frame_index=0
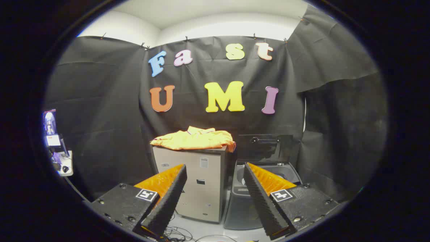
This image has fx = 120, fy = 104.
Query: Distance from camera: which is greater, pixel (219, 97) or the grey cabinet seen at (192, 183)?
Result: Pixel (219, 97).
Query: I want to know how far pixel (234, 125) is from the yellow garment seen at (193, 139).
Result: 59.3 cm.
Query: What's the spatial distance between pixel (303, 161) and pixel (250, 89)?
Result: 94.9 cm.
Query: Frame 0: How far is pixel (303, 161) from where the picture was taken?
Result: 78.8 cm.
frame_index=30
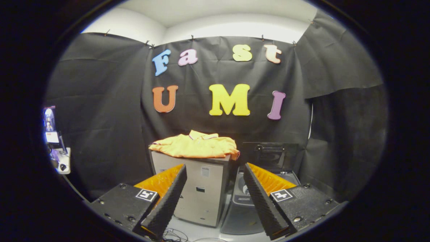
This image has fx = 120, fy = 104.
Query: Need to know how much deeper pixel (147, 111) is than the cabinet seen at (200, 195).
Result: 62.6 cm.
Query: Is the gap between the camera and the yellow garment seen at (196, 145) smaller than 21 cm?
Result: No.
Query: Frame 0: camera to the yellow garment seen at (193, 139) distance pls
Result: 55.2 cm.
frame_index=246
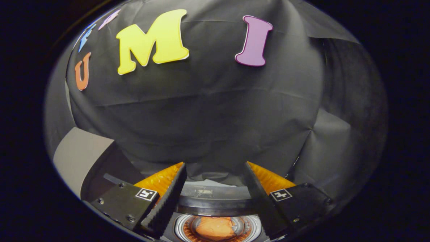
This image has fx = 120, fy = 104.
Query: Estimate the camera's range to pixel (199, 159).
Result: 75.4 cm.
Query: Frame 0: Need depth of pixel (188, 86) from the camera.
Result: 107.7 cm.
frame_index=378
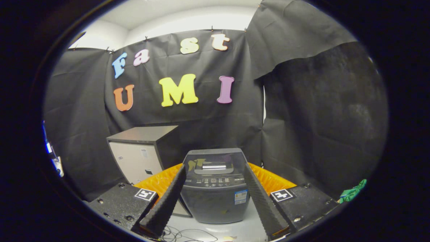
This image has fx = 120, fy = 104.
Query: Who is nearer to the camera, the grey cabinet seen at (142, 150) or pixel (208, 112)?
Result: The grey cabinet seen at (142, 150).
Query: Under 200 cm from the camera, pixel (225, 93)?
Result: Yes.
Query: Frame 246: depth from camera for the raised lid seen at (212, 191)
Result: 26.1 cm.
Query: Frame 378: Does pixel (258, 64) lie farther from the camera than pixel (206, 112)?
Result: No.
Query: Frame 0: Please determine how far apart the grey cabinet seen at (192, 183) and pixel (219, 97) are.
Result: 83.8 cm.
